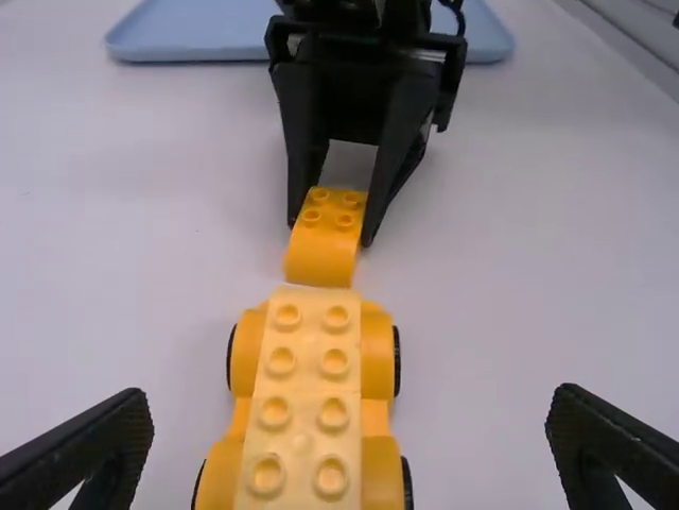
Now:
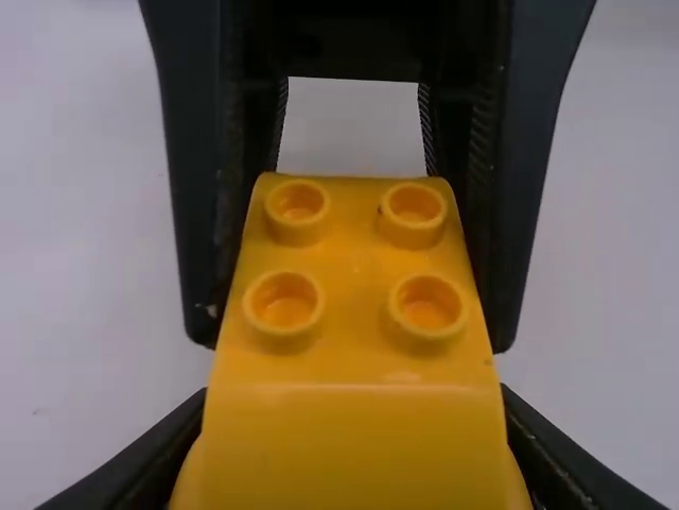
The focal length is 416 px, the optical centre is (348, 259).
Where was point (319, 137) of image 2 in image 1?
hidden
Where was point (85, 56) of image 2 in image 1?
[119, 130]
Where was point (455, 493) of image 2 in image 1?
on the gripper
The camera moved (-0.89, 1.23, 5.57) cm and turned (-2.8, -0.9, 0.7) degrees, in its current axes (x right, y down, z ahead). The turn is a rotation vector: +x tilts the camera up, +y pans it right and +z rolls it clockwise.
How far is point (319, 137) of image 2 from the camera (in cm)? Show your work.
In image 1: hidden, so can't triangulate
Depth by eye ≈ 18.3 cm
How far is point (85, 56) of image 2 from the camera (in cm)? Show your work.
In image 1: (119, 130)
Lens distortion: small
With the camera's turn undone = (119, 130) rotated by (2.8, 0.9, -0.7) degrees = (122, 111)
Parallax in y = 111 - 56 = 55 px
Pixels from centre = 111 - 259 = -148 px
Depth = (focal length · move down - pixels from centre · move ahead) / parallax = (416 · 1.23 - (-148) · 5.57) / 55 = (511.68 - (-824.36)) / 55 = 1336.04 / 55 = 24.3 cm
